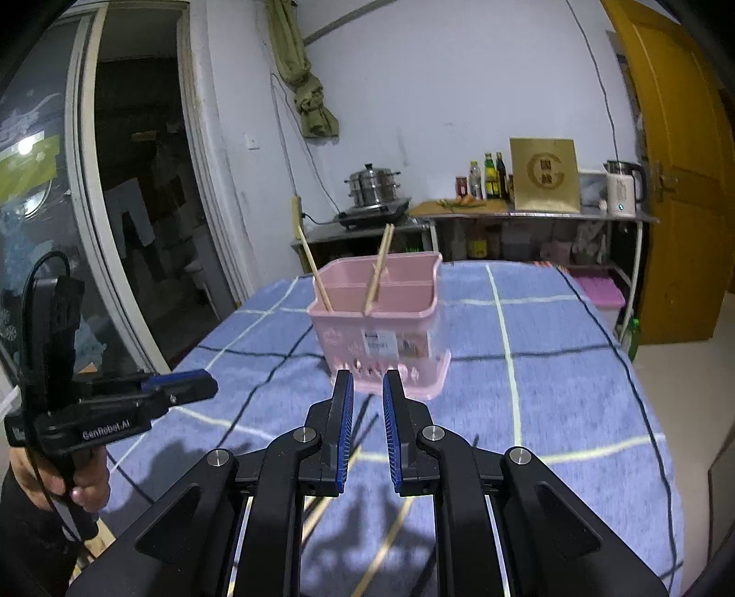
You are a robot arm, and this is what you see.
The scene depth at the spot at [203, 188] is 114 centimeters.
Of the pair the spot at [232, 470] and the spot at [511, 357], the one farther out is the spot at [511, 357].
The real-world distance between the spot at [318, 357] and the spot at [542, 453] is approximately 33 centimeters.
